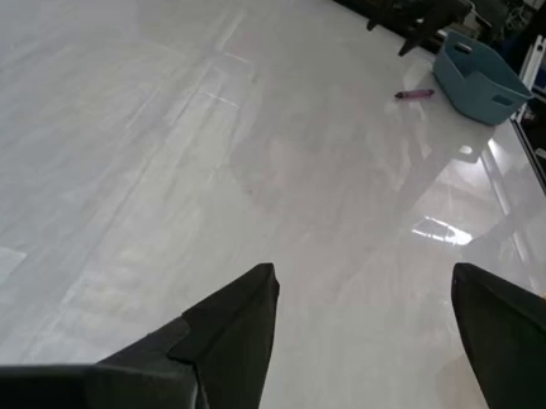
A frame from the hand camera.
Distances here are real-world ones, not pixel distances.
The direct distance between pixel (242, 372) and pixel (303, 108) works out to 14.4 inches.
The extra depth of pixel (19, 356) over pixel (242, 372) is 4.5 inches.
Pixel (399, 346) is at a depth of 10.3 inches.
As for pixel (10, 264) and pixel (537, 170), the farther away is pixel (537, 170).
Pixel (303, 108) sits 16.4 inches from the camera.
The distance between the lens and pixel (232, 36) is 18.2 inches.
